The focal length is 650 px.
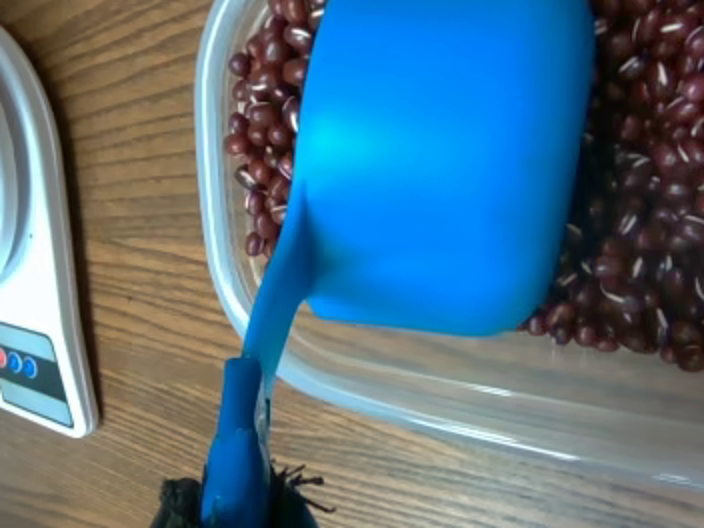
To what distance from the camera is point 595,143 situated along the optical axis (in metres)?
0.17

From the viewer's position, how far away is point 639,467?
0.425ft

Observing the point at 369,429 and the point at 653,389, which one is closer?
the point at 653,389

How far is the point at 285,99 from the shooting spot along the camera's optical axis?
0.513 ft

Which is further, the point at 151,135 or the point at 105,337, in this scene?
the point at 105,337

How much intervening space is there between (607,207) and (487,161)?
0.06 m

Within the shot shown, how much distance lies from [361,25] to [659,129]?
0.08 metres

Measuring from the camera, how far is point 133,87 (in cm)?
27.0

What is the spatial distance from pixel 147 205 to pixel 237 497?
22.7 cm

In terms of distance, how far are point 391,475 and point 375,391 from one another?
10.2cm

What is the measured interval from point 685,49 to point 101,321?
0.871 feet

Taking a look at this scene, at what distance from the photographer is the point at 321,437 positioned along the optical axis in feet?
0.85

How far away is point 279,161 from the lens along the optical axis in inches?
6.31

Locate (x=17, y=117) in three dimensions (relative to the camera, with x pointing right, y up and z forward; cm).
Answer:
(-15.1, 6.7, 27.4)

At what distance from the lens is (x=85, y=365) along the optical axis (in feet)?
1.03

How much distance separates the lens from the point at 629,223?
0.536 feet

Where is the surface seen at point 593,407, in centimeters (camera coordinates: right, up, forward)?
(4.9, -2.9, 14.1)

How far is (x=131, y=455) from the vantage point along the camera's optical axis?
32.5 cm

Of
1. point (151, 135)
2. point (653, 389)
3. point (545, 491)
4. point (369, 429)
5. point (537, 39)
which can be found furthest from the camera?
point (151, 135)

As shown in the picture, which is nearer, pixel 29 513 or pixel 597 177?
pixel 597 177

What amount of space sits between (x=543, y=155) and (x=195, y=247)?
0.18 metres

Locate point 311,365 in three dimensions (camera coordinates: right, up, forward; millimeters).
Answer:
(-11, -26, 165)

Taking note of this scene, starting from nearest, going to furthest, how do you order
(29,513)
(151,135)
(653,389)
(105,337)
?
(653,389) < (151,135) < (105,337) < (29,513)
